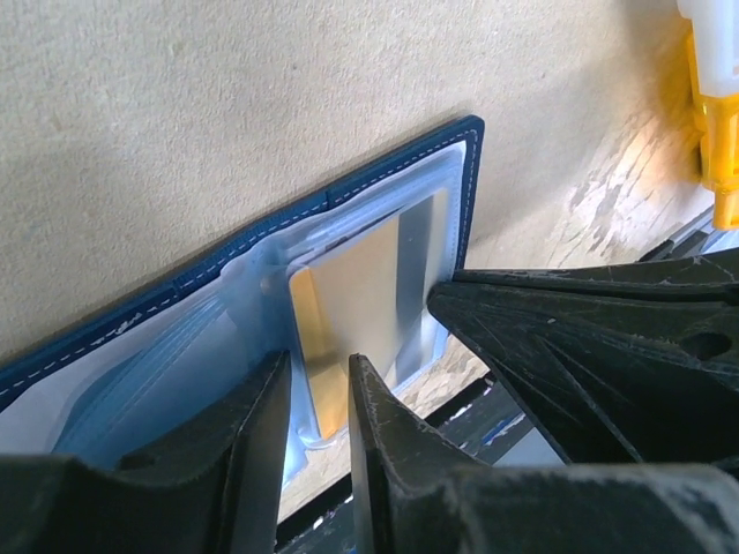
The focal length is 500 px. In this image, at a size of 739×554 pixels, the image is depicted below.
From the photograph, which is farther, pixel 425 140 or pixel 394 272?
pixel 394 272

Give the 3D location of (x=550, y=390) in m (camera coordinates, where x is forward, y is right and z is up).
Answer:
(0.160, 0.057, -0.036)

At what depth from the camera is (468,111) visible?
0.504ft

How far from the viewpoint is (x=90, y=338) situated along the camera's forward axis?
10.0 centimetres

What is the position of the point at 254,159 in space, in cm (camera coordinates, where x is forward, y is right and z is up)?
(10.9, -2.6, 2.6)

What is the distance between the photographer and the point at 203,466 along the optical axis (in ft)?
0.217

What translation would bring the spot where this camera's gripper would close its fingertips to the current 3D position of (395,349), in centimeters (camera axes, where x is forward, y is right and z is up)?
(4.5, 2.5, -0.2)

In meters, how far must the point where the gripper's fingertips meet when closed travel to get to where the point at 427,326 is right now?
0.066

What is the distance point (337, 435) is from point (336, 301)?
0.068 metres

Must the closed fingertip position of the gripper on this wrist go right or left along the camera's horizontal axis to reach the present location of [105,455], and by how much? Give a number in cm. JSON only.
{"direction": "left", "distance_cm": 4.8}

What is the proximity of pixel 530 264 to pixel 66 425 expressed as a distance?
0.213 meters

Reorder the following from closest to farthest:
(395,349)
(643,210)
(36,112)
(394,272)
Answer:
(36,112)
(394,272)
(395,349)
(643,210)

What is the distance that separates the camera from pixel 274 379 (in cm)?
11.6

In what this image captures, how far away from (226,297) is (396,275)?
2.49 inches

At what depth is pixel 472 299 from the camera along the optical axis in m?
0.162

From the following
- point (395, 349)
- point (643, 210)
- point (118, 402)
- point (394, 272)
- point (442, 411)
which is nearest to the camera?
point (118, 402)

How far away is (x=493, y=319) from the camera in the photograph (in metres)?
0.160

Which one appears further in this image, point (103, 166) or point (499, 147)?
point (499, 147)

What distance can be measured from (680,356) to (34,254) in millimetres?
140

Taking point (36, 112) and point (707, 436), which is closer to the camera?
point (36, 112)

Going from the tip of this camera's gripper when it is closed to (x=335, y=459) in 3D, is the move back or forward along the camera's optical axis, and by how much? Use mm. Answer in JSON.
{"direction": "forward", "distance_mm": 68}

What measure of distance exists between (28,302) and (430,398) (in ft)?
0.656

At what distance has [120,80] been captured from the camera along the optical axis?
0.270ft

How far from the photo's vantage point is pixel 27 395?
0.096 meters

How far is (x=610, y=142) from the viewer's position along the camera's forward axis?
24.3 cm

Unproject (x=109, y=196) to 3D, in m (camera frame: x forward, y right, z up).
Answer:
(0.091, -0.049, 0.015)
